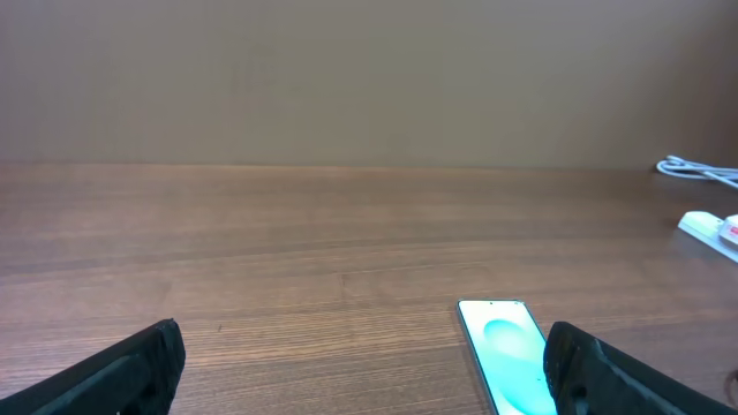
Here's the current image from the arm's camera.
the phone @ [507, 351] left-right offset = right: 0.117 metres
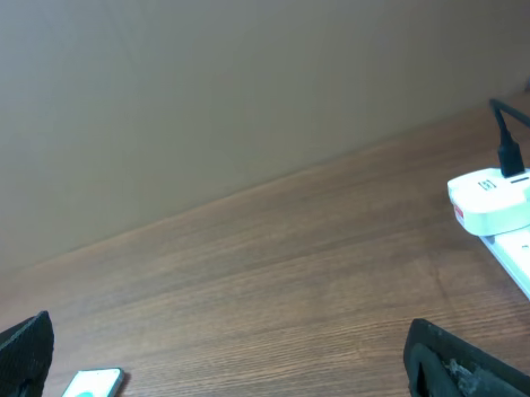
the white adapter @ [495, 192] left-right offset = right: 0.208 metres
